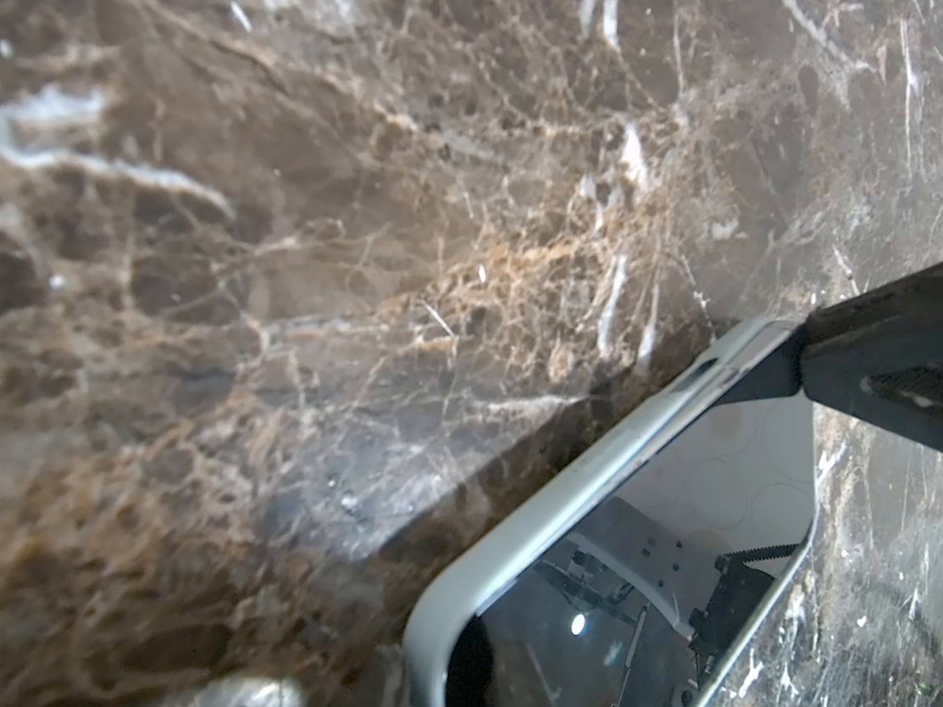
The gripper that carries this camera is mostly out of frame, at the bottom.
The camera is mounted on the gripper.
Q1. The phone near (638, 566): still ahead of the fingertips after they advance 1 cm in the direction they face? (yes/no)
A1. yes

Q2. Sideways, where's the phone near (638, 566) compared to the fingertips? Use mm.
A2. right 42

